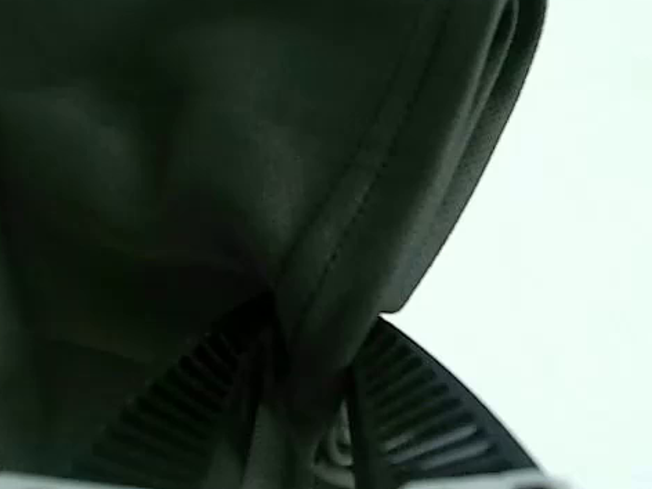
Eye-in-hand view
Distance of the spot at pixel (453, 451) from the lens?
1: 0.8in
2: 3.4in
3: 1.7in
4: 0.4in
2: 3.4in

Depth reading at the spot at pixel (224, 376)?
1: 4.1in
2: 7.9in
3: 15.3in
1: 4.1in

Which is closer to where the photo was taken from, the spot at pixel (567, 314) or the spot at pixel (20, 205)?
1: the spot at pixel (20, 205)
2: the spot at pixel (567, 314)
1: the spot at pixel (20, 205)

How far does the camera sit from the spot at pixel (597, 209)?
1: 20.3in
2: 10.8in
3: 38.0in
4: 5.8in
2: 10.8in

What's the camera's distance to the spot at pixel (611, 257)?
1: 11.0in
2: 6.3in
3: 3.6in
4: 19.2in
1: 11.0in

